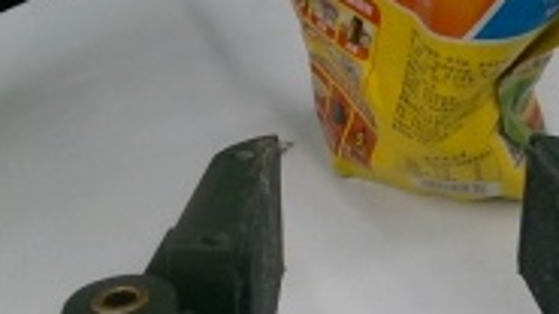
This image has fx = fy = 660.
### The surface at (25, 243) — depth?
Roughly 30.6 cm.

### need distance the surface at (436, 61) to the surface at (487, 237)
Roughly 9.0 cm.

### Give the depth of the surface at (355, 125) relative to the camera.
Roughly 24.5 cm.

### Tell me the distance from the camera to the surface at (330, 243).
Roughly 26.1 cm.

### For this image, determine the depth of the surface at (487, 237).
Roughly 24.3 cm.

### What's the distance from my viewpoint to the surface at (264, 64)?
Roughly 33.7 cm.

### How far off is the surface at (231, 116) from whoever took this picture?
Roughly 32.0 cm.

